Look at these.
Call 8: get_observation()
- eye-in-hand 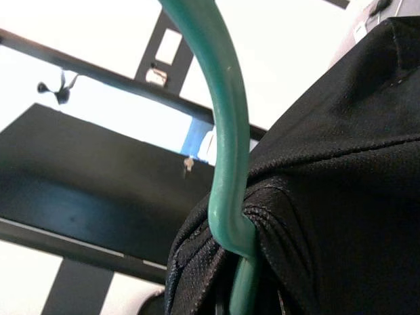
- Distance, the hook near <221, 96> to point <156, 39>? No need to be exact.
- Best guess: 140 cm.
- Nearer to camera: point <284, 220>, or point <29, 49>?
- Point <284, 220>, by the look of it.
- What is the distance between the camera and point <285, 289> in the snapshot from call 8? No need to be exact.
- 7 cm from the camera.
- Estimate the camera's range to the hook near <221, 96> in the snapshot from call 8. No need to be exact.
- I'd estimate 6 cm.
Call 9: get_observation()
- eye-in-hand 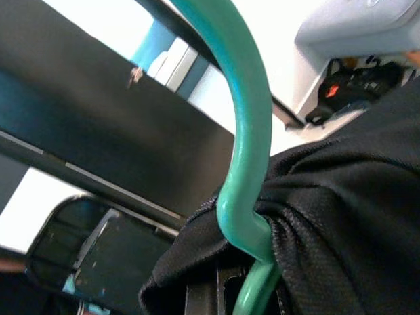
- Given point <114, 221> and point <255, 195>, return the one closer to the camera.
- Point <255, 195> is in front.
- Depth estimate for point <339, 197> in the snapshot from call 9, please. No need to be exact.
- I'd say 7 cm.
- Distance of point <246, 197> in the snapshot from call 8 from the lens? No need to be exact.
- 8 cm, roughly.
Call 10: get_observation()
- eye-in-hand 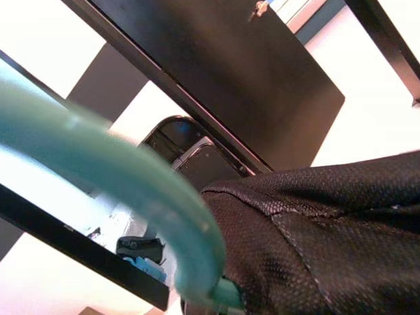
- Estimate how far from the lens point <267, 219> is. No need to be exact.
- I'd say 7 cm.
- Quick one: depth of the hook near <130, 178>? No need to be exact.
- Somewhere near 5 cm.
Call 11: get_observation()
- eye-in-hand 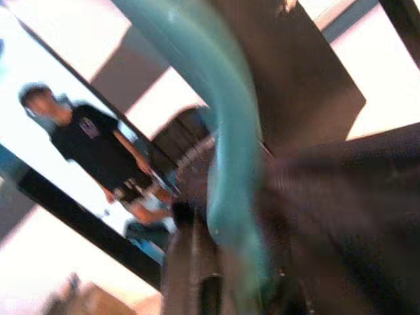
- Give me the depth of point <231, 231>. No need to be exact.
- 7 cm, roughly.
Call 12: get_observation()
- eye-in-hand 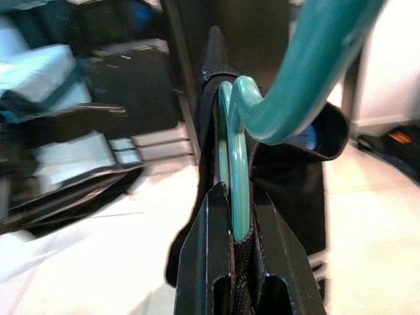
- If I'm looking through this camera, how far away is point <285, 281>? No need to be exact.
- I'd say 6 cm.
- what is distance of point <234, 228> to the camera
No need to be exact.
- 8 cm.
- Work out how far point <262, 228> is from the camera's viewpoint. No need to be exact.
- 8 cm.
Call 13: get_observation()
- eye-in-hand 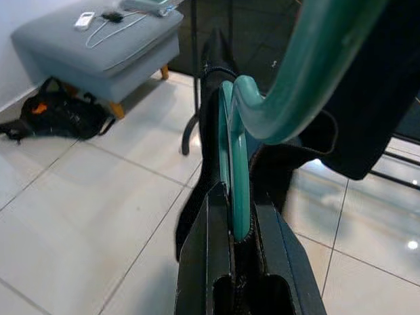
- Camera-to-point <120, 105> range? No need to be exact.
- About 114 cm from the camera.
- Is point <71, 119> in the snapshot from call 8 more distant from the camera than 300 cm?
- no
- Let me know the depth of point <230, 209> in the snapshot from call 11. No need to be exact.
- It's 7 cm away.
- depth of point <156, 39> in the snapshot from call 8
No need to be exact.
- Somewhere near 132 cm.
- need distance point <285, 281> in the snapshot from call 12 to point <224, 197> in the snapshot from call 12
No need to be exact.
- I get 3 cm.
